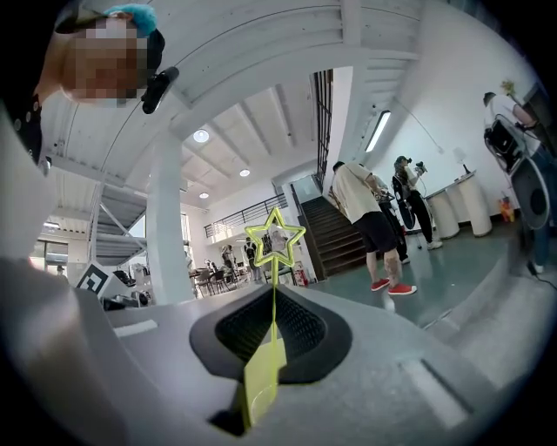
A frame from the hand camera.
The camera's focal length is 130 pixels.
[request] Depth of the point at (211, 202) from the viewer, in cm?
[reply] Around 789.8 cm
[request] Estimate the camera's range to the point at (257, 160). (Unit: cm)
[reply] Around 725.4 cm
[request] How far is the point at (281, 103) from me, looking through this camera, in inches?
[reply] Around 169.1 in
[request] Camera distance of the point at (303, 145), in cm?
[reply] Around 690.4 cm
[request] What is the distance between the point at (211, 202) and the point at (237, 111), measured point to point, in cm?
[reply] Around 551.2 cm
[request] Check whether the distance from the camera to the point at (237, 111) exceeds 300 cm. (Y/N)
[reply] Y
